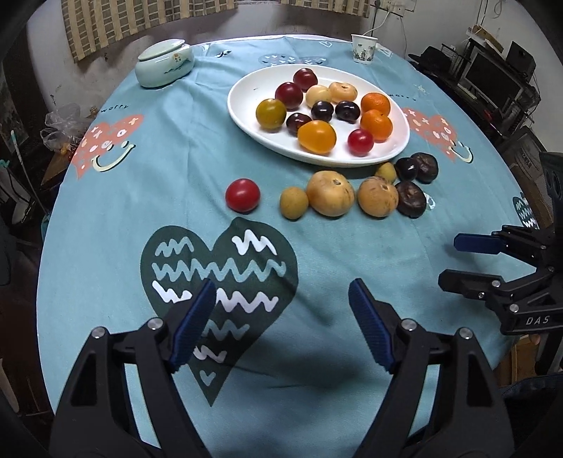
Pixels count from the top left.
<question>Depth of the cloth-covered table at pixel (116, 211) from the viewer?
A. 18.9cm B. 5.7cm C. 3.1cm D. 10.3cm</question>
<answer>A</answer>
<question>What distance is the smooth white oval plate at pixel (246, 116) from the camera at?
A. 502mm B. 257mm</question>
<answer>B</answer>
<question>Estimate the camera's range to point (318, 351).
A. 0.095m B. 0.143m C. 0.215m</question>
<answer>B</answer>
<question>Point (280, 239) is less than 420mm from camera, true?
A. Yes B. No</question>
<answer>A</answer>
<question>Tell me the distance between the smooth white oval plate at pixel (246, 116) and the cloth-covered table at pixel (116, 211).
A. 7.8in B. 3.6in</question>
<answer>A</answer>
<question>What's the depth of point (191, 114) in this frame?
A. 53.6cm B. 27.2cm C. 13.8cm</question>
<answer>B</answer>
